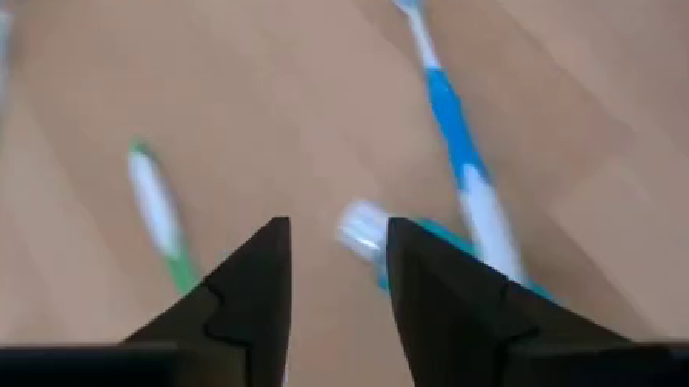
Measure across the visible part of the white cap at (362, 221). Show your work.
Actual size ~ 2.5 cm
Edges: (359, 255), (365, 202)
Size in pixels = sqrt((365 - 359)**2 + (255 - 202)**2) = 53 px
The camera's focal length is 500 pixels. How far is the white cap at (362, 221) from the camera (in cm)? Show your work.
Distance from the camera = focal length * actual size / size in pixels = 500 * 2.5 / 53 = 23.6 cm
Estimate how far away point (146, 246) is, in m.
0.271
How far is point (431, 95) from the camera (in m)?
0.235
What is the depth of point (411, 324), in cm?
9.0
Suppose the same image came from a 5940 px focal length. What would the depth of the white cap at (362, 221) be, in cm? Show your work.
Distance from the camera = focal length * actual size / size in pixels = 5940 * 2.5 / 53 = 280.2 cm
